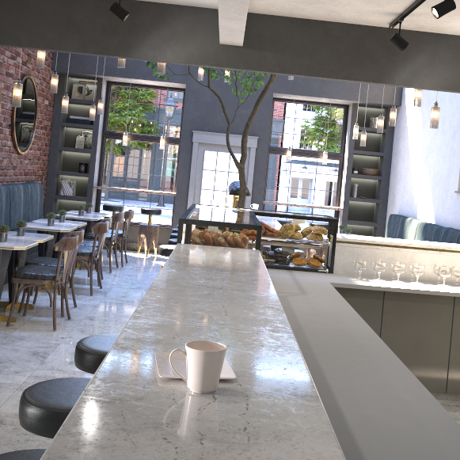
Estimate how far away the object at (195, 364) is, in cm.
161.4
